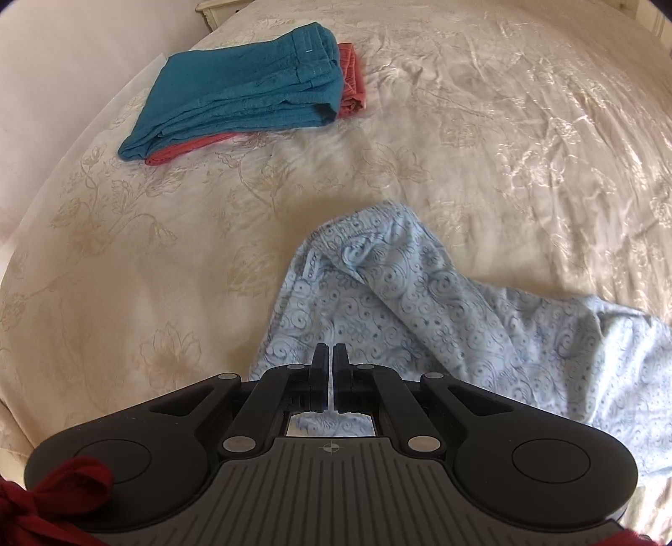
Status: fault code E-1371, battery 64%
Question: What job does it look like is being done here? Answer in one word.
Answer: Folding

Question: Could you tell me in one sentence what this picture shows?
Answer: A black gripper is over a bed with a shiny cream floral cover, where a light blue patterned piece of fabric lies loosely spread and folded teal and red fabric items are stacked nearby.

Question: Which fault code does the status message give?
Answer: The fault code is E-1371.

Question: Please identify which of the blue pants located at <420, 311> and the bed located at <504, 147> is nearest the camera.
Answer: The blue pants

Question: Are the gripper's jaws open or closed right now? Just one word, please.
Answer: Closed

